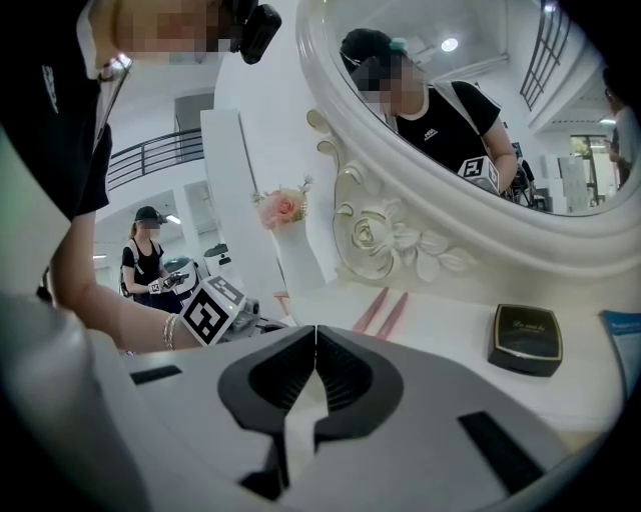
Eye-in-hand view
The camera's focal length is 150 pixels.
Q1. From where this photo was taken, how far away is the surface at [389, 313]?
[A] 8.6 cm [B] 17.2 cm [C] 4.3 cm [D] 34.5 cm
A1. [B] 17.2 cm

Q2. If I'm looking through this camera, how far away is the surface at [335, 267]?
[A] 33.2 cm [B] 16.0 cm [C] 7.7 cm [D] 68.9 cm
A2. [A] 33.2 cm

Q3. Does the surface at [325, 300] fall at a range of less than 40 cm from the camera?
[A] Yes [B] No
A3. [A] Yes

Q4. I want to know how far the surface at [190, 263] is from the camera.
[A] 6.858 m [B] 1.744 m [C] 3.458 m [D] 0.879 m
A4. [B] 1.744 m

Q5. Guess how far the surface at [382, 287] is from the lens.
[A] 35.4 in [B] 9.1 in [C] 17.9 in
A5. [B] 9.1 in

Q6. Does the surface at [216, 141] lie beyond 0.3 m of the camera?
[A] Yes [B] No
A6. [A] Yes

